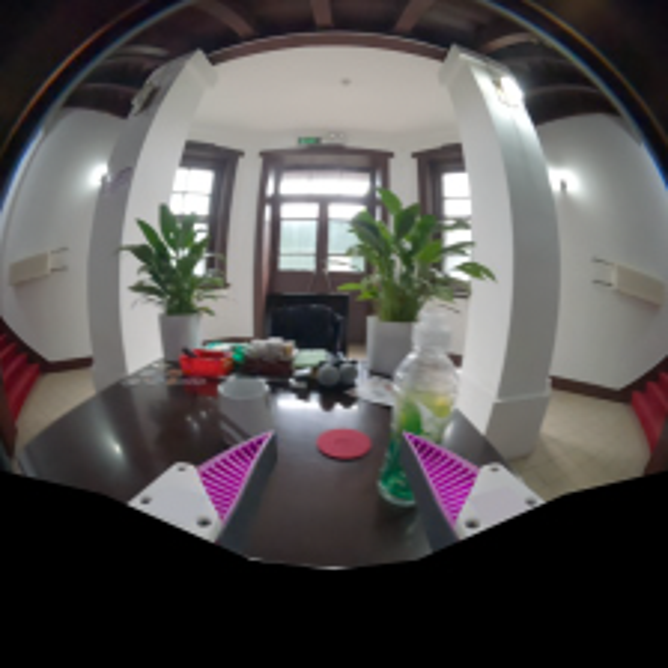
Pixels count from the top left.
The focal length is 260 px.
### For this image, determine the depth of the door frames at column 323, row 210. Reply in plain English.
The door frames at column 323, row 210 appear at a camera distance of 3.87m.

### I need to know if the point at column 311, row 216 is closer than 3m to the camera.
No.

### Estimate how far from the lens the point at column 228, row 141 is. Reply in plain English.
The distance from the camera to the point at column 228, row 141 comes out to 3.04m.

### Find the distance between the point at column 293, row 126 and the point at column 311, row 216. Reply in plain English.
In the real scene, the point at column 293, row 126 and the point at column 311, row 216 are separated by 1.60m, point to point.

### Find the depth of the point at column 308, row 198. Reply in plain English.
The point at column 308, row 198 has a depth from the camera of 3.82m.

